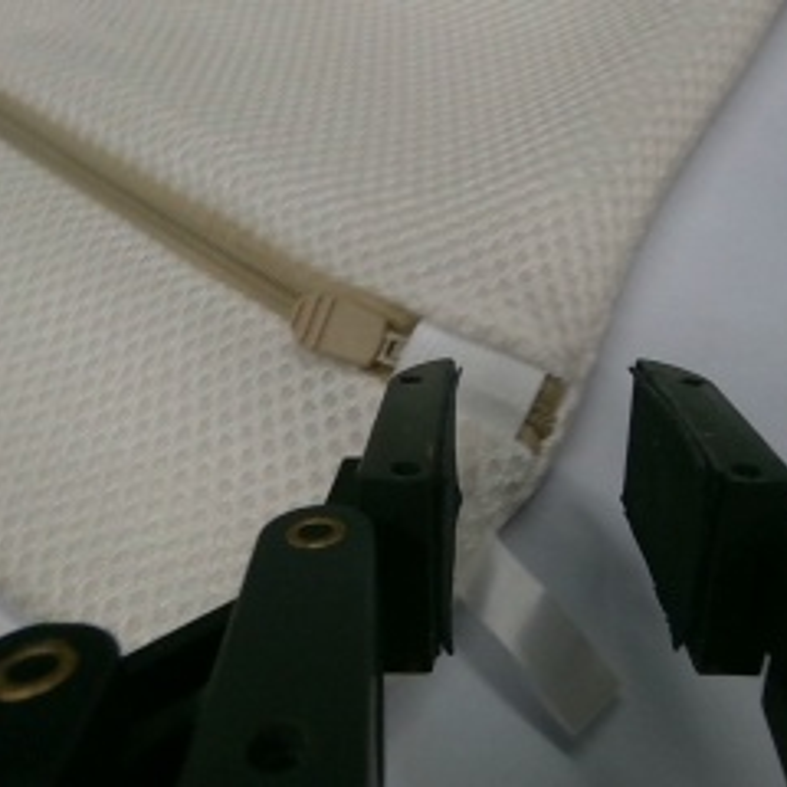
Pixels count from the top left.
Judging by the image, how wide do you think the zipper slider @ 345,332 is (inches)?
0.4 inches.

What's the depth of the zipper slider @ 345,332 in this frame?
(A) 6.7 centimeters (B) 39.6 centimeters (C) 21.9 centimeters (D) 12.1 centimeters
D

